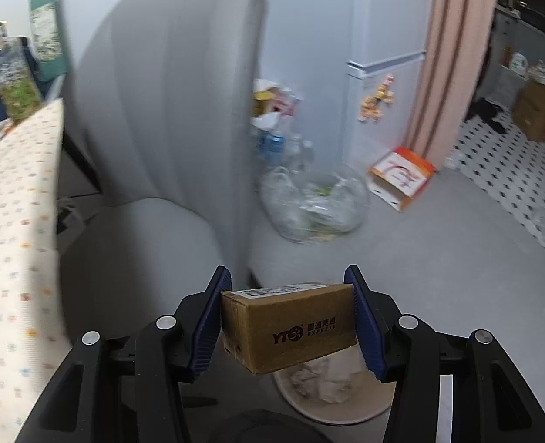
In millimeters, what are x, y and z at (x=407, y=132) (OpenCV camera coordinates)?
(634, -411, 1096)

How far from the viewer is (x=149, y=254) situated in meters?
0.497

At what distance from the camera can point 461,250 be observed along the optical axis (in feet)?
2.939

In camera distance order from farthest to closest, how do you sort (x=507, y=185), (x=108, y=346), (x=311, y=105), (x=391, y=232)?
(x=507, y=185), (x=391, y=232), (x=311, y=105), (x=108, y=346)

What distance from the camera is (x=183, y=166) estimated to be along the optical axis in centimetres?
47.7

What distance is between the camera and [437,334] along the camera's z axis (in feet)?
0.222

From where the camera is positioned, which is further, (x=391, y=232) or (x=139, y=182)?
(x=391, y=232)

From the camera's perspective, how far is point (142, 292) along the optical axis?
0.450 meters

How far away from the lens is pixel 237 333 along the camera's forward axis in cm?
8.6

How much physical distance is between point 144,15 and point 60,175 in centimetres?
81.5

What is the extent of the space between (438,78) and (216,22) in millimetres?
966

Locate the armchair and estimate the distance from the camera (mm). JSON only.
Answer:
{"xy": [173, 100], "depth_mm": 389}

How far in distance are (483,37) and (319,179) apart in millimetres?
845

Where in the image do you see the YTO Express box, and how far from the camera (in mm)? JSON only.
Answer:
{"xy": [286, 324], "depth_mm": 84}

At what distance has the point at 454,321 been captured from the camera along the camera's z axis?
740 millimetres

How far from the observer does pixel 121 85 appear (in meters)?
0.415

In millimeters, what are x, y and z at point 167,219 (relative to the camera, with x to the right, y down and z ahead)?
(-227, -3, 548)

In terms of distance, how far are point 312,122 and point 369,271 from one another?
1.935ft

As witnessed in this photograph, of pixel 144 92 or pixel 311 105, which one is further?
pixel 311 105
